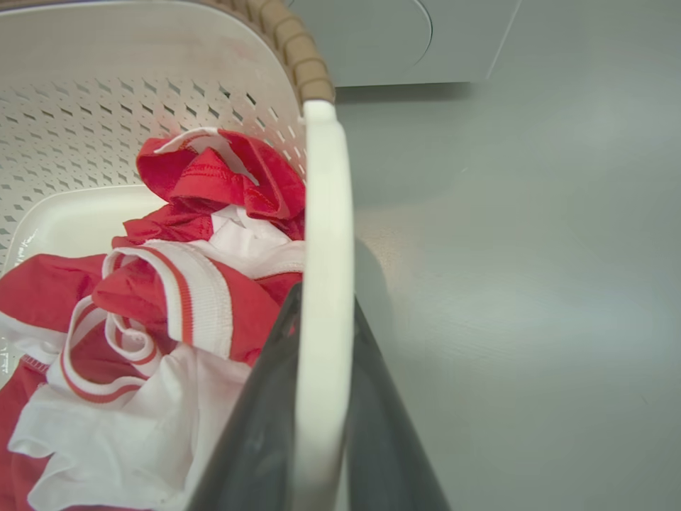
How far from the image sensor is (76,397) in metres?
0.13

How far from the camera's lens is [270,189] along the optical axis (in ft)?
0.60

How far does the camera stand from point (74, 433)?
119 millimetres

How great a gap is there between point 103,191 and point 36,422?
167 millimetres

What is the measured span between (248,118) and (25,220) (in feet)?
0.57

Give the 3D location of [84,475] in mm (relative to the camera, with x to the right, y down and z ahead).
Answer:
(-95, 81, 118)

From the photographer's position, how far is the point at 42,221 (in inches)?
9.07

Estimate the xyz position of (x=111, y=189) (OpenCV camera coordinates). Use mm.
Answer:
(-155, -45, 237)

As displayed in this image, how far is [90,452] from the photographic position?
118 mm

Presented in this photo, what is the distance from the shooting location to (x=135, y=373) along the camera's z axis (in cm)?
14.6

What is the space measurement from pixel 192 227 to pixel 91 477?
0.13m

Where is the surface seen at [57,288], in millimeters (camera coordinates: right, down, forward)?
(-134, 15, 160)

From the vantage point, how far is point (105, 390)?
133mm

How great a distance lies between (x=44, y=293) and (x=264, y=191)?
11.5cm

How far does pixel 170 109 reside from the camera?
0.19 meters

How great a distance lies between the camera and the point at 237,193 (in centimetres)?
18.2
